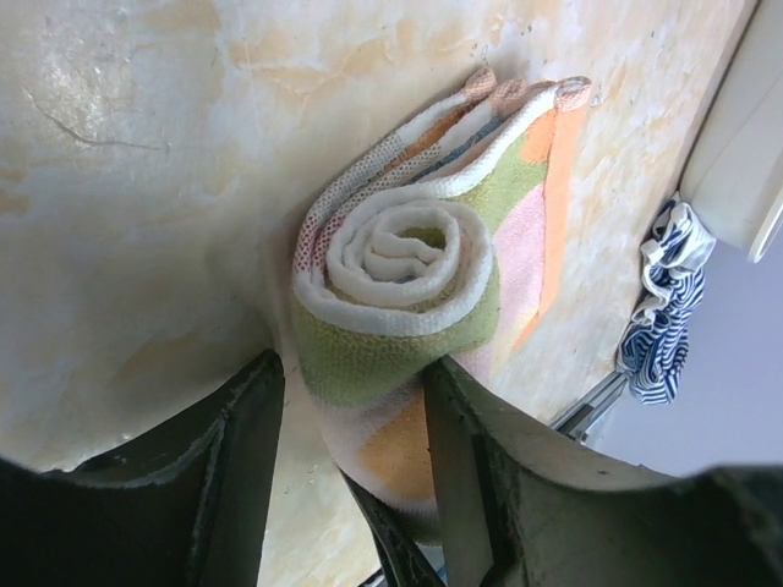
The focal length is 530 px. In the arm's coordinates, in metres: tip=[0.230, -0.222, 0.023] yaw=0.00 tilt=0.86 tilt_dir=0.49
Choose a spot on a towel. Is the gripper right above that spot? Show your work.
Towel: pixel (426, 269)
Going straight down, the gripper lands at: (350, 362)
Gap right in the picture ≈ 0.011 m
Gap up in the picture ≈ 0.031 m
Picture right, in the arm's axes = (cos(yaw), sin(yaw)) = (cos(0.00), sin(0.00)) = (1.000, 0.000)
Picture up, in the arm's axes = (-sin(yaw), cos(yaw)) = (0.000, 1.000)
Move = gap right × picture right + gap up × picture up = 0.011 × (1.000, 0.000) + 0.031 × (0.000, 1.000) = (0.011, 0.031) m
Target = tip + move = (0.230, -0.222) + (0.011, 0.031) = (0.241, -0.191) m
Distance to move = √(0.011² + 0.031²) = 0.033 m
Lined up (within 0.02 m)? 0.033 ≥ 0.02, so no
